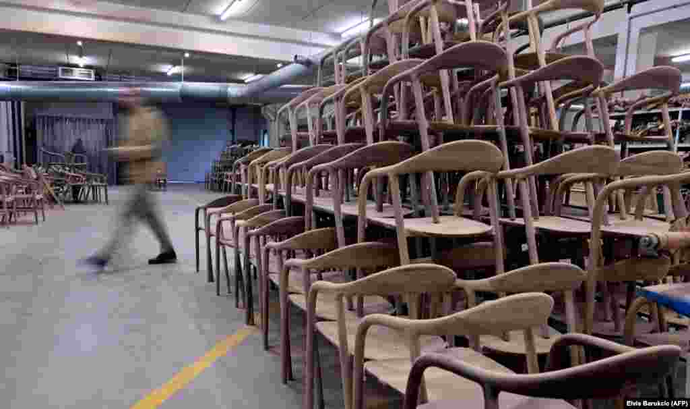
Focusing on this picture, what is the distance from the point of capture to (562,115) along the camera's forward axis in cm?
298

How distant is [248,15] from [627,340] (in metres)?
9.65

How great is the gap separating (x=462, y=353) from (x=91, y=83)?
37.3 feet

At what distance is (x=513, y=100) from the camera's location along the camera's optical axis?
2463 mm

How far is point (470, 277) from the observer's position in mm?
2217

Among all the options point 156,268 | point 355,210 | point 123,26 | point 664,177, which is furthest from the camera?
point 123,26

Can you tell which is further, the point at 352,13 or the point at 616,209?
the point at 352,13

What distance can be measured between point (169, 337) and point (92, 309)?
847 millimetres

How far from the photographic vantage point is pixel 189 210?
976 cm

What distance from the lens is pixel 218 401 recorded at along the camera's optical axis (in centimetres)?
222

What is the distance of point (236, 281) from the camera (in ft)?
12.0

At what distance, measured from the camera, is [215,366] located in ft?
8.55

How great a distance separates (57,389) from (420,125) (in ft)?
6.48

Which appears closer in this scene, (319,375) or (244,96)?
(319,375)

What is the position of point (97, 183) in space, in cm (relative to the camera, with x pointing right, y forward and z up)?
(-541, 1131, 45)

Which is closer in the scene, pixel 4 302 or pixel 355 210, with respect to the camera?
pixel 355 210

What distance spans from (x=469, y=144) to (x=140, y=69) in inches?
582

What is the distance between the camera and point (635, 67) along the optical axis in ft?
21.9

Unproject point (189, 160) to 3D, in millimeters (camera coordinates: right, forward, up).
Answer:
(-5850, 19500, 1637)

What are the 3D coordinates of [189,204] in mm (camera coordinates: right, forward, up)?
(-3269, 10898, -7)

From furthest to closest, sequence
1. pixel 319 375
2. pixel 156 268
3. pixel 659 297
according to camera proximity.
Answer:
pixel 156 268, pixel 319 375, pixel 659 297

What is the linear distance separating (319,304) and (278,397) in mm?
434

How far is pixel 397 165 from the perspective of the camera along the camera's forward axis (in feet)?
5.73
